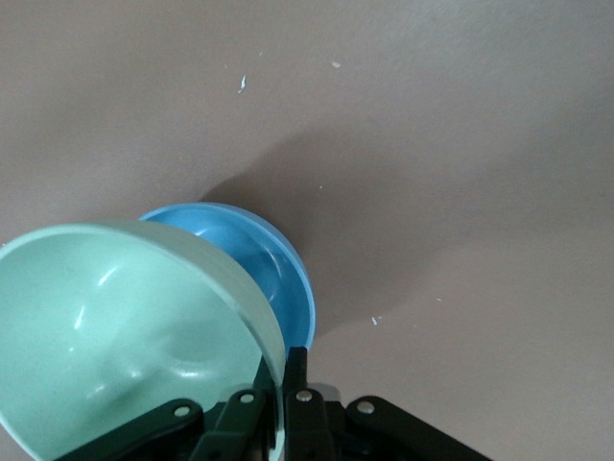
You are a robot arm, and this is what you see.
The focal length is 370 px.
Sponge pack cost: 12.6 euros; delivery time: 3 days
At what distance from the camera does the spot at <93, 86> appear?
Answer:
24.6cm
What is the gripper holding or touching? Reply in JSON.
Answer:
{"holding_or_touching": "light green bowl"}
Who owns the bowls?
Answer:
The photo can't show who owns them.
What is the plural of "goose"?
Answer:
Geese
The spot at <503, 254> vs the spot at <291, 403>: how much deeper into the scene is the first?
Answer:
13.4cm
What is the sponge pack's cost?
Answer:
12.6 euros
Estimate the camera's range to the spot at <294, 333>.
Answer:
24.4cm
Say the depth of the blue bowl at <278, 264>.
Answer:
24.7cm
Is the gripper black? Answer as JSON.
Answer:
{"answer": "yes"}
